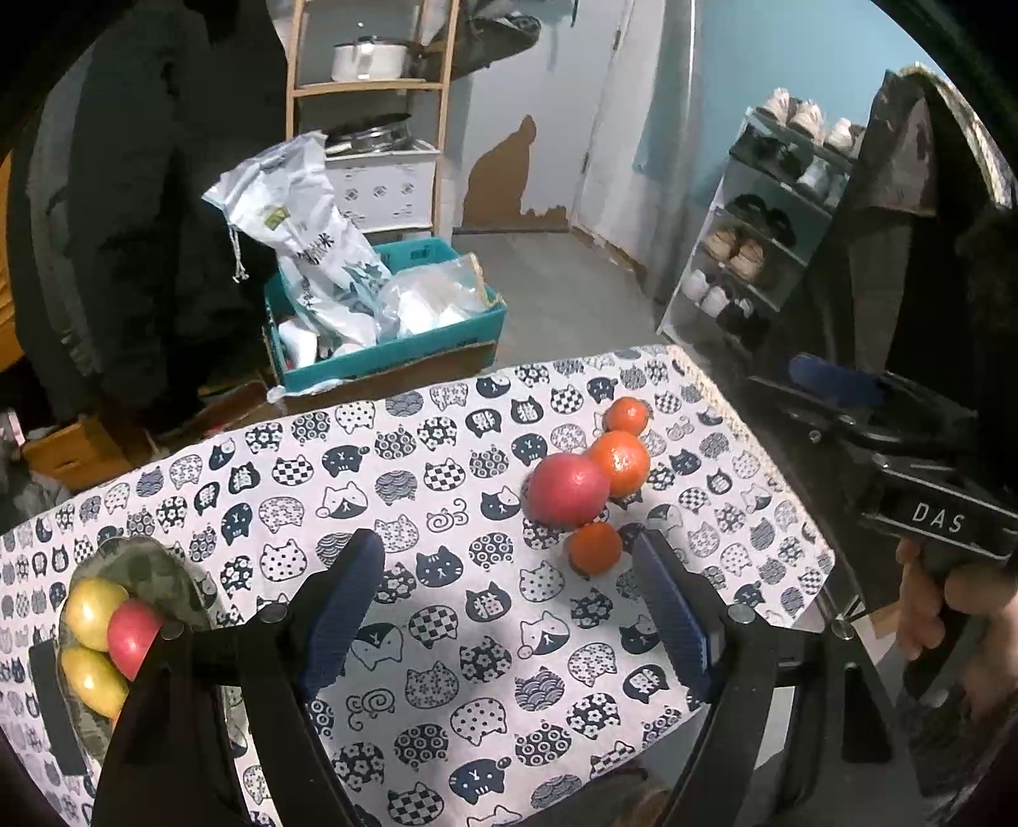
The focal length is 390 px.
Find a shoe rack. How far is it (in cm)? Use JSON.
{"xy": [789, 242], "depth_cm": 79.9}
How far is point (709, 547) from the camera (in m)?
0.366
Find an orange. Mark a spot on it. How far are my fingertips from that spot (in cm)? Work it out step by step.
Where the fingertips would meet: at (505, 531), depth: about 13.1 cm
Orange: at (620, 455), depth: about 36.7 cm
Forward = object depth - fingertip depth = 36.7 - 13.1 = 23.6 cm
Right of the fingertips: about 11.1 cm
Down from the fingertips: about -1.0 cm
Distance = sqrt(forward^2 + right^2 + down^2) = sqrt(23.6^2 + 11.1^2 + (-1.0)^2) = 26.1 cm
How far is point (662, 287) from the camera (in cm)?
140.5
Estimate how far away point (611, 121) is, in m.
1.307
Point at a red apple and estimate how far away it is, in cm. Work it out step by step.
Location: (567, 489)
Opposite edges: (529, 483), (607, 498)
Size in pixels = sqrt((607 - 529)^2 + (498 - 483)^2) = 79 px
Physical size: about 7.1 cm
Depth = focal length * physical size / size in pixels = 390 * 7.1 / 79 = 35.1 cm
